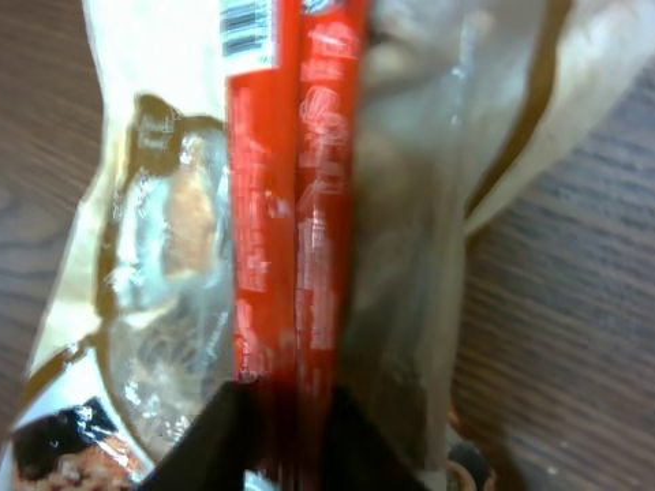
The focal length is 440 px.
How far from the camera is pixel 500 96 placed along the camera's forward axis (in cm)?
10.6

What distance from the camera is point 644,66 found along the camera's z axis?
100mm

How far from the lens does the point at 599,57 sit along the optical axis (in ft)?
0.332

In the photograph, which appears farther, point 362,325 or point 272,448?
point 362,325

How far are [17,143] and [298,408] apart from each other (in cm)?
15.5

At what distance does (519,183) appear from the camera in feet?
0.357

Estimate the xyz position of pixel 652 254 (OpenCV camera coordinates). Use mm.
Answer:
(70, 2, 102)

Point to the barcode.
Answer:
(247, 32)

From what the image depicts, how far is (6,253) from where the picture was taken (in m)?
0.166

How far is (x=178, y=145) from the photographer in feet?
0.407

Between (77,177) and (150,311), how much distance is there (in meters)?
0.066

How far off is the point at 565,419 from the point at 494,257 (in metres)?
0.041

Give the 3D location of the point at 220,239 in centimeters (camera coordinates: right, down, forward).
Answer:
(-3.0, -0.2, 12.0)

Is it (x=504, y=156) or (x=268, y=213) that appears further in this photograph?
(x=504, y=156)

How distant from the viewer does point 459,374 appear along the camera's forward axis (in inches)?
4.54

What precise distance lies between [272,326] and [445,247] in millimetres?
51

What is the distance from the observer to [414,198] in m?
0.113
